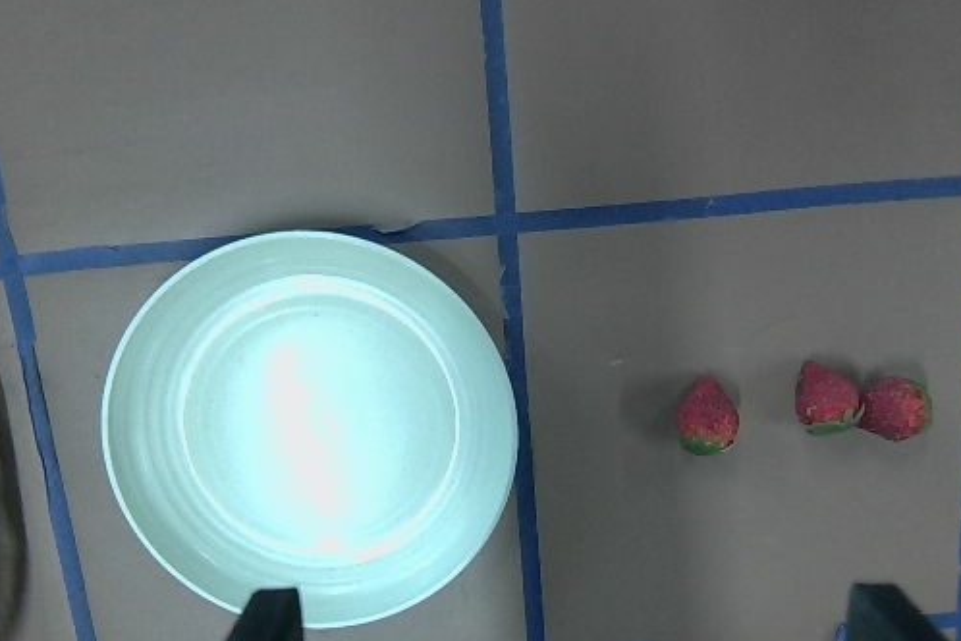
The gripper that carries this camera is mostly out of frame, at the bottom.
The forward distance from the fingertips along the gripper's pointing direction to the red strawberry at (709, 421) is twenty-eight centimetres.
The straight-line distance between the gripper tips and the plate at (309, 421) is thirty-one centimetres.
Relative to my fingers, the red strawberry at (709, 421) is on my right.
